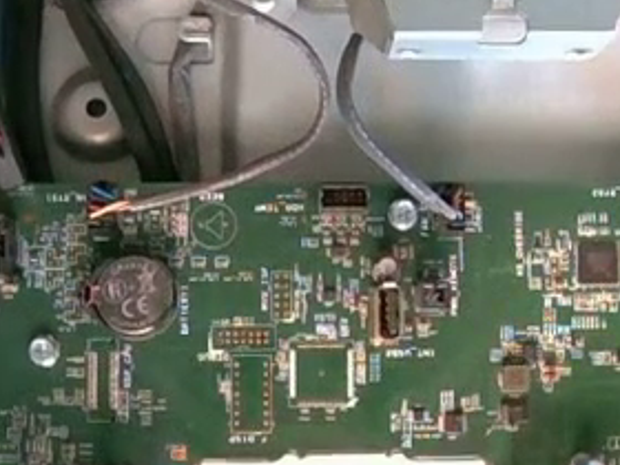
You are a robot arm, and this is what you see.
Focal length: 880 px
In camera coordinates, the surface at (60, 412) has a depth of 0.22m.
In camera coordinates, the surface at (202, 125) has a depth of 0.25m.
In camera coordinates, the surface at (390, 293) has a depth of 0.22m.
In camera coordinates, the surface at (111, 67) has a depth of 0.25m.
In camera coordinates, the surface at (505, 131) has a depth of 0.25m.
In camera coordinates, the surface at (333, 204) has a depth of 0.23m.
